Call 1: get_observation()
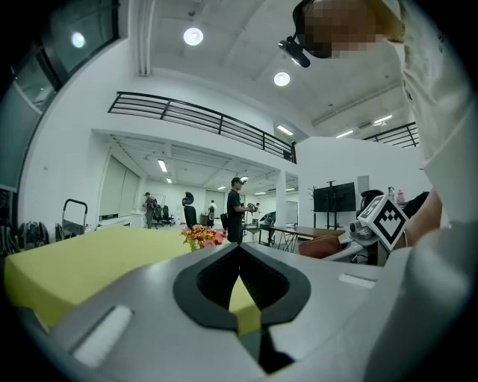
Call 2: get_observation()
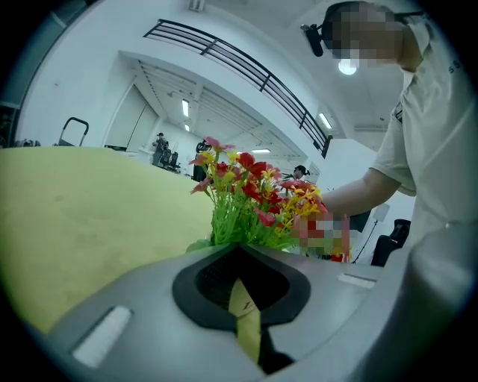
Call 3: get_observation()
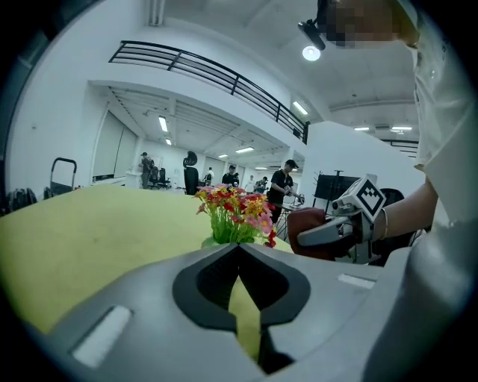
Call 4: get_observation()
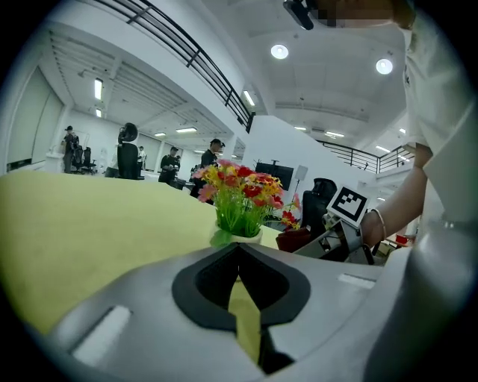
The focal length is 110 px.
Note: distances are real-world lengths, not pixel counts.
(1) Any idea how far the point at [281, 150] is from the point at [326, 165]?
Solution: About 1.58 meters
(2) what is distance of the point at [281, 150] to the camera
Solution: About 3.61 meters
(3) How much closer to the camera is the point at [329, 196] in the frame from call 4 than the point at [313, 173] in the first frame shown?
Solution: 2.44 meters
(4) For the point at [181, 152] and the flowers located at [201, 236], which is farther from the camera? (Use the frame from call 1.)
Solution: The point at [181, 152]
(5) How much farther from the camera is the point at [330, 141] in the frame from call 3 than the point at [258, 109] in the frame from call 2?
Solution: 0.83 meters
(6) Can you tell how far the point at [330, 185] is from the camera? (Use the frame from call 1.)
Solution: About 2.67 meters
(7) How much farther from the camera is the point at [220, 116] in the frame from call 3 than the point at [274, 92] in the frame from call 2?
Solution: 0.53 meters
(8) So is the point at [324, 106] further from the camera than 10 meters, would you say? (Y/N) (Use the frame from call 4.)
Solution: N
